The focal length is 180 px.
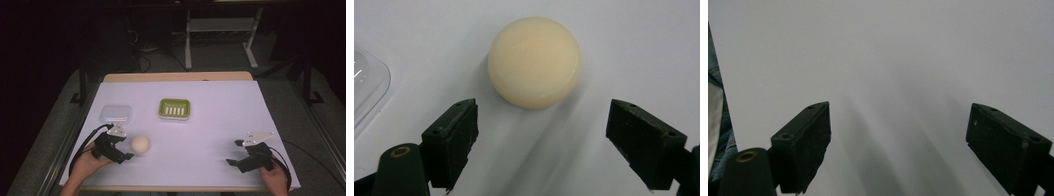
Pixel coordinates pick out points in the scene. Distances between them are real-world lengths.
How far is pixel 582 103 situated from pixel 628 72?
0.052 meters

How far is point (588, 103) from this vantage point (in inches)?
5.93

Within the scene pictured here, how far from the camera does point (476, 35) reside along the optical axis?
163 mm

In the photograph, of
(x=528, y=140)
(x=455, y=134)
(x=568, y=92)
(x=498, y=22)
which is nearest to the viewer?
(x=455, y=134)

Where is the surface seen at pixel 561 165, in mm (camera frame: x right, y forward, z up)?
(27, 140, -54)

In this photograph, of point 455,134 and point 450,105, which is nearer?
point 455,134

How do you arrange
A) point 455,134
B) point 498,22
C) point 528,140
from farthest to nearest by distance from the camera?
1. point 498,22
2. point 528,140
3. point 455,134

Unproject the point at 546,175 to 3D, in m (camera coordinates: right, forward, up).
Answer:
(0.016, 0.139, -0.061)

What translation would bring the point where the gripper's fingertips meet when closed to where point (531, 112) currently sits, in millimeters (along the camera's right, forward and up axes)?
(-6, 35, -5)

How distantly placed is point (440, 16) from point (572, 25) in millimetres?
125

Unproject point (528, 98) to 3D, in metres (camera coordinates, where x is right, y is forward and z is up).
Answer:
(0.001, 0.121, 0.000)

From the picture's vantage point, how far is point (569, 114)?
0.487ft

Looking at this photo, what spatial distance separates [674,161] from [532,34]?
0.343ft

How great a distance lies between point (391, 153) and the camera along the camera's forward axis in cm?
6.2

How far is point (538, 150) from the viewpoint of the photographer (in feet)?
0.468

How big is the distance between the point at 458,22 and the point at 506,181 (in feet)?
0.482

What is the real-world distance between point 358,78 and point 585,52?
0.191 metres

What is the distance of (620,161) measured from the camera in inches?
5.56

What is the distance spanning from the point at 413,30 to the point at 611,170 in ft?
0.698

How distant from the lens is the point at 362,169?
139mm

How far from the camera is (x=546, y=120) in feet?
0.484

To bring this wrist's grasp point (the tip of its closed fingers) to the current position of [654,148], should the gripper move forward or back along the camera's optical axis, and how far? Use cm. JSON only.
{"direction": "back", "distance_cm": 4.6}

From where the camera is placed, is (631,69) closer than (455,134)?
No

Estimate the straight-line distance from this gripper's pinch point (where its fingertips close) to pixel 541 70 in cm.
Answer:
2.7

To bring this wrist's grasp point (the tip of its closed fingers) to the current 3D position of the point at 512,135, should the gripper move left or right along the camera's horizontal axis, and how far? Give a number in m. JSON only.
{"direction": "left", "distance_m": 0.021}

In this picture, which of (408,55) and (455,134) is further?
(408,55)

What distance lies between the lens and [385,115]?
14.8cm
